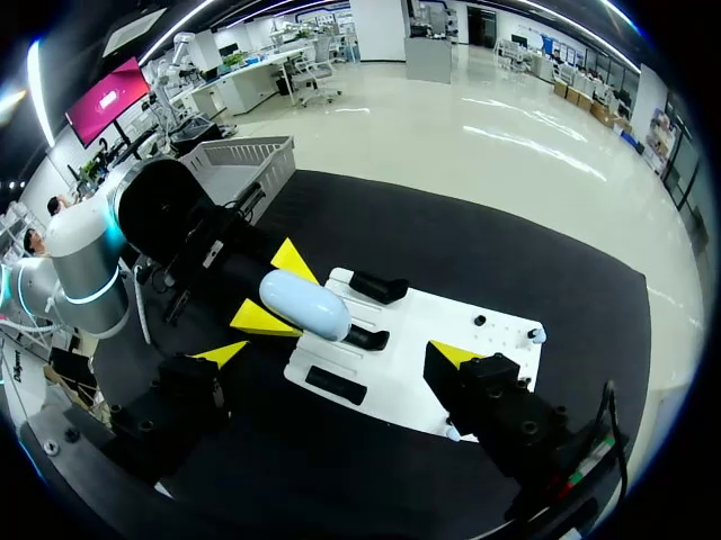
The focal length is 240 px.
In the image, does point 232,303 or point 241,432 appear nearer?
point 241,432

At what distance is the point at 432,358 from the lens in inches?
3.91

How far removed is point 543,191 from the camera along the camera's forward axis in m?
1.294

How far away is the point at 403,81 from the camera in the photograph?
8.943 feet

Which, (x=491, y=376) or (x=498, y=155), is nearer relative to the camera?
(x=491, y=376)

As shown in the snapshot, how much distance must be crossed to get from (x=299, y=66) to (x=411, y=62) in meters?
1.667

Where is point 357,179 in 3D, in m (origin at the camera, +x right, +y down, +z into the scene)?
(0.019, -0.149, 0.409)

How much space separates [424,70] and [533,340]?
3.944 m

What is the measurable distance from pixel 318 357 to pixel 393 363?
85mm

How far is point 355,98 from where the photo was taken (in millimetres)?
2475

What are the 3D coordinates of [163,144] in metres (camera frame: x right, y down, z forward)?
(-1.956, -1.265, 1.748)

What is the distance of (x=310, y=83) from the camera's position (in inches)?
100.33

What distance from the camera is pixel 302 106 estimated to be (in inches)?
102.35

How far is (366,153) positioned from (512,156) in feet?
4.198

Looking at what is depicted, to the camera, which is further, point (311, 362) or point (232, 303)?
point (232, 303)

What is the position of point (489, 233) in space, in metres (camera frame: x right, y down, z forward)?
(0.213, -0.044, 0.310)

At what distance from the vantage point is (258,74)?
2.698m

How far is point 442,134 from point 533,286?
2.024 meters

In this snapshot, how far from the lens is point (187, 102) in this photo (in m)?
2.684

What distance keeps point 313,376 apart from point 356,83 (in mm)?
3860

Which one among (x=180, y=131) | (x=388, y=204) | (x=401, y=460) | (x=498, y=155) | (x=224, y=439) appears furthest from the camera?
(x=180, y=131)

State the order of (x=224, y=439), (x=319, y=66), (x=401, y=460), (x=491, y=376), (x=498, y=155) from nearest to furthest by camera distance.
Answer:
1. (x=491, y=376)
2. (x=401, y=460)
3. (x=224, y=439)
4. (x=498, y=155)
5. (x=319, y=66)

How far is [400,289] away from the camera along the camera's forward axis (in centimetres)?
25.5
